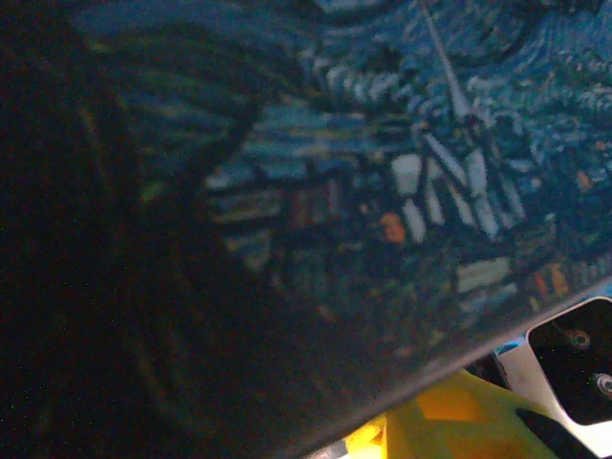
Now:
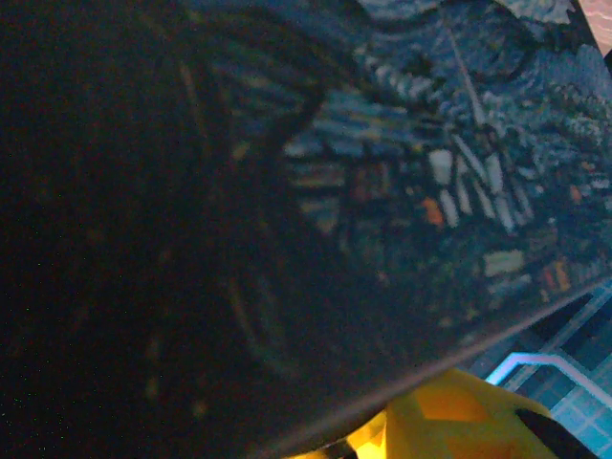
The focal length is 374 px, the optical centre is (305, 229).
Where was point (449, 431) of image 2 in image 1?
on the gripper
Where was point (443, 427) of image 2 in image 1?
on the gripper
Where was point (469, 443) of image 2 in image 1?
on the gripper
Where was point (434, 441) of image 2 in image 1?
on the gripper
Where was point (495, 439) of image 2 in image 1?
on the gripper
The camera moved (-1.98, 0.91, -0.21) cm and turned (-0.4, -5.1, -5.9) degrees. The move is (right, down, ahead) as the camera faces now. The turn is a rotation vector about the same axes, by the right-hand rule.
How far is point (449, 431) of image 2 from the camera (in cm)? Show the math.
Same point in image 1: it moves with the camera, so can't triangulate
Estimated depth ≈ 5.5 cm
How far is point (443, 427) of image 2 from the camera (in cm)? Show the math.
Same point in image 1: it moves with the camera, so can't triangulate
Estimated depth ≈ 5.6 cm
